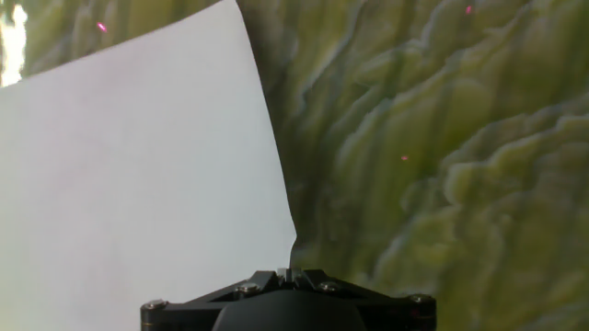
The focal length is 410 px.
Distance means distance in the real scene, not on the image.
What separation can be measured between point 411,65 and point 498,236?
0.530 ft

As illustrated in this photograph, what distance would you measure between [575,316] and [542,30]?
0.248 metres

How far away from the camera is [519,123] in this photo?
0.331 meters

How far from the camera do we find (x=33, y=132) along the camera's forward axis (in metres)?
0.317

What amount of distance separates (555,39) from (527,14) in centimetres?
2.9

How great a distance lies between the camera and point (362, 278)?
0.361 m

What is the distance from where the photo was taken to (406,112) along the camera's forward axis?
0.331 meters

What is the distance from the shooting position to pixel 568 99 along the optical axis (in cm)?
32.6

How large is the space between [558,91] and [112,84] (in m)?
0.339

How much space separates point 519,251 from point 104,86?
35.8 cm

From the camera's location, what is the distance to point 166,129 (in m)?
0.304

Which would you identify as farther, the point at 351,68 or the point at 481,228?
the point at 481,228

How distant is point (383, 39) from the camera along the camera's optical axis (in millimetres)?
320

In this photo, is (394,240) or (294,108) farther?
(394,240)

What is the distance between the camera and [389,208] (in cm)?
34.8

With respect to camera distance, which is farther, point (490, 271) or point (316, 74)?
point (490, 271)

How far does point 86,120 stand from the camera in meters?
0.312

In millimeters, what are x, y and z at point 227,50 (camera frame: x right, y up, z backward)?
(-50, 80, -298)

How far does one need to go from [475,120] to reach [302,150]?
13.9 cm

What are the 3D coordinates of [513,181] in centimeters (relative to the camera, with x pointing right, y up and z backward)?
(17.7, -1.6, -34.1)

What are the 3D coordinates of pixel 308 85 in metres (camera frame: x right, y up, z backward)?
(0.009, 0.060, -0.328)
